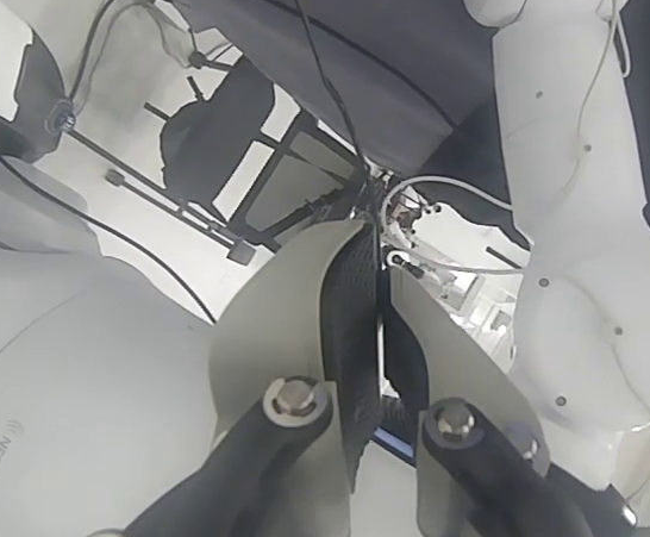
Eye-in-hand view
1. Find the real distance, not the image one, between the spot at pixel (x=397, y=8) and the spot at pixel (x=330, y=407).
18.7 in.
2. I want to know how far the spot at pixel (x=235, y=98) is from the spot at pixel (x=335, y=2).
47.3 in.
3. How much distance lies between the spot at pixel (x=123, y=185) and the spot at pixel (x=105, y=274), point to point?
61.0 in.
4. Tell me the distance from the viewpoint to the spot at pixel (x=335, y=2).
20.2 in.
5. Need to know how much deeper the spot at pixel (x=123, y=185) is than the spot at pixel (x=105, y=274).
57.0 in.
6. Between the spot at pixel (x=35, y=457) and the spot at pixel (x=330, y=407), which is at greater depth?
The spot at pixel (x=35, y=457).
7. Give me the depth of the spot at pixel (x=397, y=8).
19.3 in.
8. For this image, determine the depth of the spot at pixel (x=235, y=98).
65.3 in.
